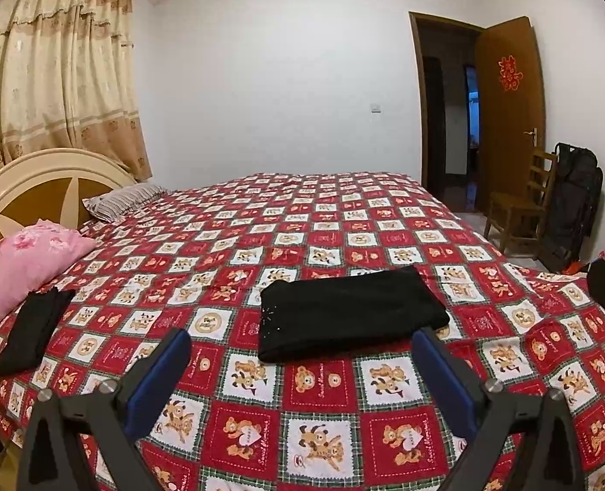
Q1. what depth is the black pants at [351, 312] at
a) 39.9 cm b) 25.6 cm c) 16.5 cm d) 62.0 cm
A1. a

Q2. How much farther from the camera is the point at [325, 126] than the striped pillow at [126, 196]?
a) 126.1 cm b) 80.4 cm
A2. b

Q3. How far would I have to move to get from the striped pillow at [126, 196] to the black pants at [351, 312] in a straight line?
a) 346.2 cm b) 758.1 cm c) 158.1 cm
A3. c

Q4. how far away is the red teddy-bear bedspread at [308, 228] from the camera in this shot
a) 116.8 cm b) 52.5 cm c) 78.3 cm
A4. c

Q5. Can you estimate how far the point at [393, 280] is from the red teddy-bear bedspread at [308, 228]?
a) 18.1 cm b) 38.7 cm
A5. b

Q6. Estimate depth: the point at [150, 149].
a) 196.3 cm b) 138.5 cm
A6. a

